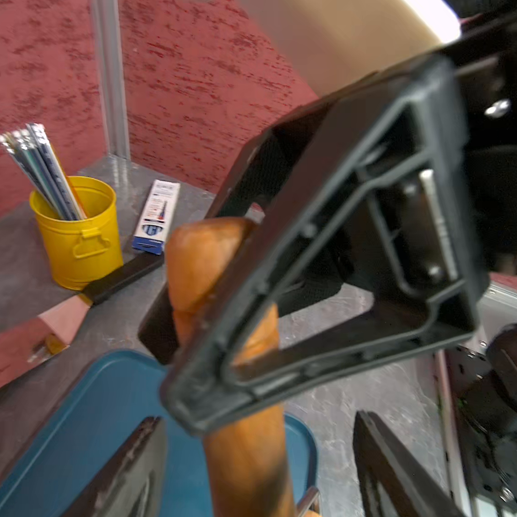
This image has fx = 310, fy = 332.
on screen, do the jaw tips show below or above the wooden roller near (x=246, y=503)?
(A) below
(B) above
B
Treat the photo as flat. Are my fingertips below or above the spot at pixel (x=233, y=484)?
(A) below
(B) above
B
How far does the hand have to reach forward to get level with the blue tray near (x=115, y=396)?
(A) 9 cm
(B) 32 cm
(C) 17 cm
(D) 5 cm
C
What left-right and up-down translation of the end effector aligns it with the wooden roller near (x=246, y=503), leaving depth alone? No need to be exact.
0 cm left and 1 cm down
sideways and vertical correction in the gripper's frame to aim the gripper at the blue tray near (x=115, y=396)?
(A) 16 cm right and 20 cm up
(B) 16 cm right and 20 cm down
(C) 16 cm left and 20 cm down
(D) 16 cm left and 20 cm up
C
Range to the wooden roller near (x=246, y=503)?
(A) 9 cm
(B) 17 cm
A
